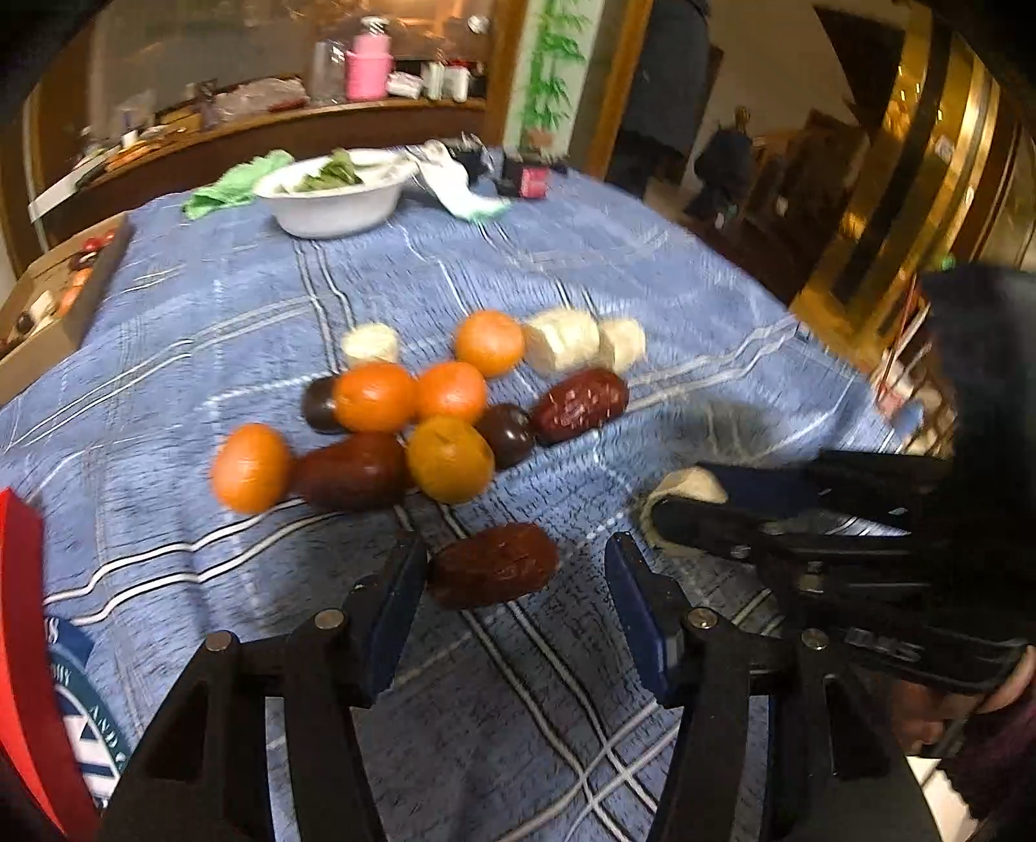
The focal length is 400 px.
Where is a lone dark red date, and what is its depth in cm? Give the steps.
Pixel: (491, 572)
Opposite edges: (481, 530), (503, 603)
Apparent size = sqrt((503 - 481)^2 + (603 - 530)^2) = 76 px
True size: about 2.5 cm
Distance from the camera = focal length * true size / apparent size = 400 * 2.5 / 76 = 13.2 cm
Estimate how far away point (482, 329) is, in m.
0.188
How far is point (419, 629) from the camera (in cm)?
12.4
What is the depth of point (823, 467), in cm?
12.7
